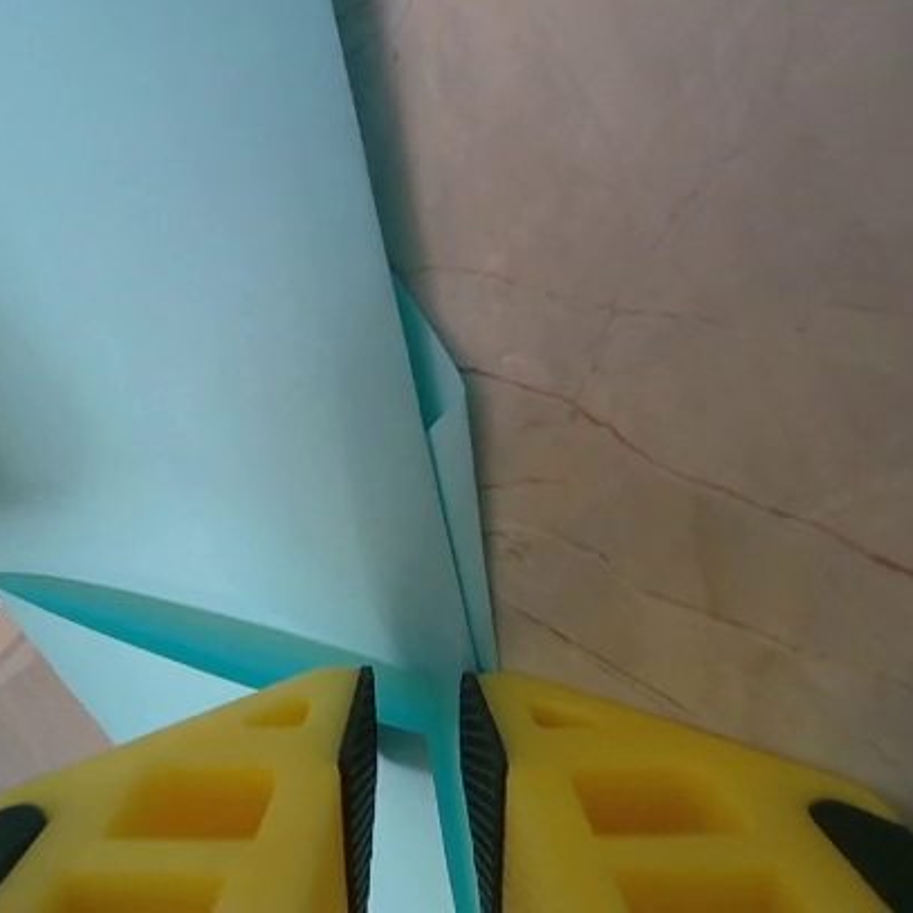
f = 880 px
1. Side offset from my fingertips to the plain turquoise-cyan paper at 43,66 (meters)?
0.043 m left
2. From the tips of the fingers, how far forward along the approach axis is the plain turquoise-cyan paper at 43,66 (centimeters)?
3.5 cm
